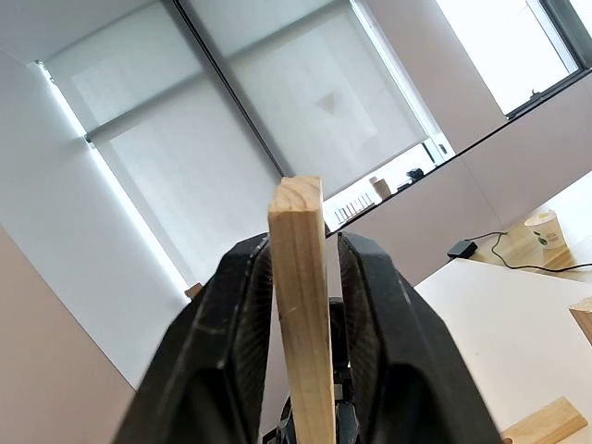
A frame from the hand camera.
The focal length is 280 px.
camera-to-surface at (259, 241) distance:
9 cm
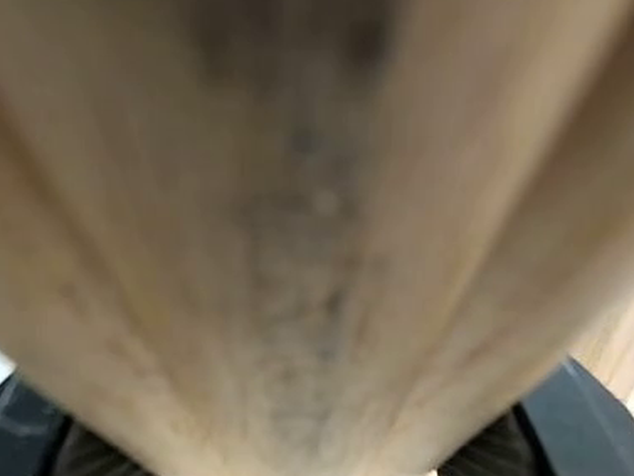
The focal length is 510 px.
camera-to-surface at (515, 199) distance:
4 cm
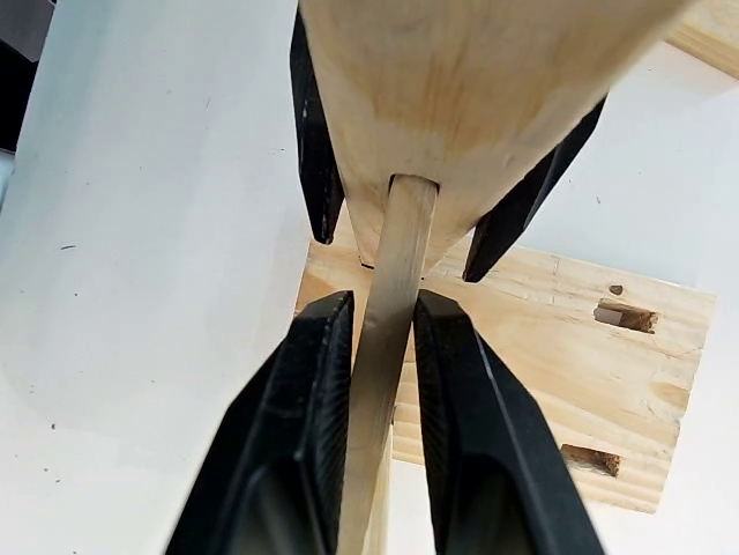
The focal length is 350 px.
camera-to-surface at (97, 119) distance:
22 cm
